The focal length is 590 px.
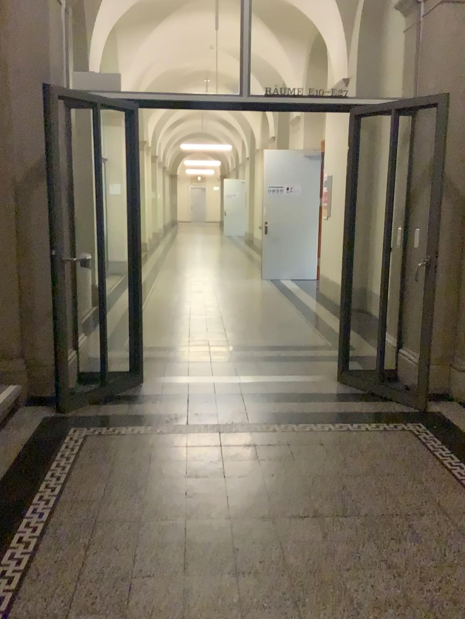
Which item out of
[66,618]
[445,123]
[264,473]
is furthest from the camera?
[445,123]

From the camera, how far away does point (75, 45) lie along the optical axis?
4.45 meters

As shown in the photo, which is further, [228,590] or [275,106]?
[275,106]

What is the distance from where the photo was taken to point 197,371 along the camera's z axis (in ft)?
16.1

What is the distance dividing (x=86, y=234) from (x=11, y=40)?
1527mm

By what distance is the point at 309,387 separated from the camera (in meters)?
4.53

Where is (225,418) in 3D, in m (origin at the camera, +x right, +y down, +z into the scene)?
(-0.04, 0.72, 3.92)

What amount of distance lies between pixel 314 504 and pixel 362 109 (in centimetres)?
287

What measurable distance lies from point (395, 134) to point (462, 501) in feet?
9.77

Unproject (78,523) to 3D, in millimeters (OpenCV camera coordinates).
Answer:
(-678, 944, 2635)

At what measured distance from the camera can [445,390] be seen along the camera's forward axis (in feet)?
14.5

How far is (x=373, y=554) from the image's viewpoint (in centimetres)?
243

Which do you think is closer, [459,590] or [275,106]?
[459,590]

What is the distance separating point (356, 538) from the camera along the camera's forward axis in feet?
8.36

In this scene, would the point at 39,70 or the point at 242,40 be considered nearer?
the point at 39,70

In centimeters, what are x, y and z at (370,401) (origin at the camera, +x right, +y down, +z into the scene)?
(99, 66, 424)

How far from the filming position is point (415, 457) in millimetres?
3356

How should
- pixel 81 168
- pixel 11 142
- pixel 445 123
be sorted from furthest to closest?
1. pixel 81 168
2. pixel 445 123
3. pixel 11 142

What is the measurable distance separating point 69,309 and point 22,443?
1276 mm

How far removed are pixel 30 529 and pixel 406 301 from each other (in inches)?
128

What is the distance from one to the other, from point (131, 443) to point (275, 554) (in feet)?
4.42

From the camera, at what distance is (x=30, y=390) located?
423cm

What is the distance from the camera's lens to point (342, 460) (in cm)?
330
